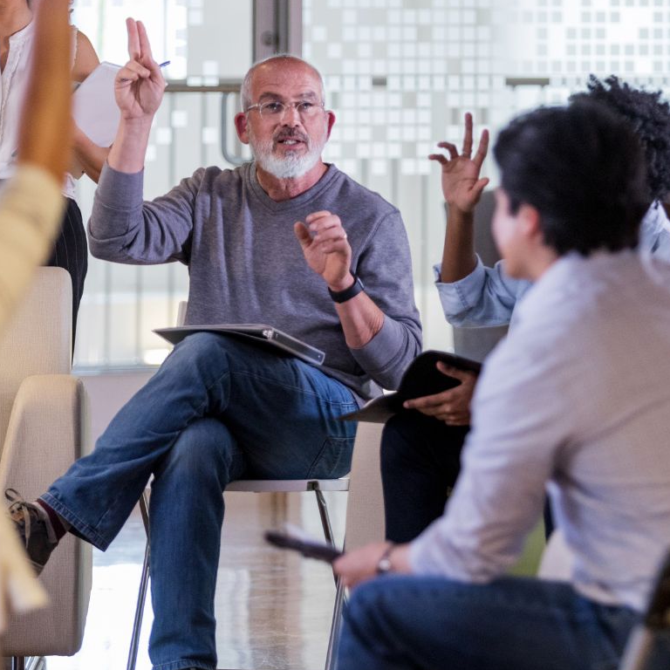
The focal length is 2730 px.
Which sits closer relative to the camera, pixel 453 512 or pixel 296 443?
pixel 453 512

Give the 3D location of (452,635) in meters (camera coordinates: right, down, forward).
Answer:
(0.13, 0.33, 2.97)

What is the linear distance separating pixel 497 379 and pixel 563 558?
0.64 m

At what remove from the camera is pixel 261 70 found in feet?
20.6

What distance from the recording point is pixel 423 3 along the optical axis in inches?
409

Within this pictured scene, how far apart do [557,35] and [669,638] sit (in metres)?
7.75

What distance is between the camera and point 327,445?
548cm

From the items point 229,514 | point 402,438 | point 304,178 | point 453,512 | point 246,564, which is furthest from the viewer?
point 229,514

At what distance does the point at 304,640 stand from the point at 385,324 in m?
1.12

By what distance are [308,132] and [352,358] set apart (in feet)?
2.06

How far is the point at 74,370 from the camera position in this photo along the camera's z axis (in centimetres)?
1025

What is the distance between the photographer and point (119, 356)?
1057cm

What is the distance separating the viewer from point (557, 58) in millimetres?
10644

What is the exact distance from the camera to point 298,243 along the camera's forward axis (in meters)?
5.94

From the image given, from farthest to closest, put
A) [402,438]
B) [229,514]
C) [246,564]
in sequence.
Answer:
1. [229,514]
2. [246,564]
3. [402,438]

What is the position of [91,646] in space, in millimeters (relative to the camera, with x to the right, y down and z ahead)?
(-558, 712, 6265)

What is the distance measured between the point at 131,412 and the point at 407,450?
0.70m

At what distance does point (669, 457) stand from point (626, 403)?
7 centimetres

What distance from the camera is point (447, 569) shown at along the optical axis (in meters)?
3.02

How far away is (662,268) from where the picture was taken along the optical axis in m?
3.14

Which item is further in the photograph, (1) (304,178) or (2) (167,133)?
(2) (167,133)

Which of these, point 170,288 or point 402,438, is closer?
point 402,438

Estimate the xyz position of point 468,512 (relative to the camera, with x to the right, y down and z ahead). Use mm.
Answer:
(145, 192, 2953)
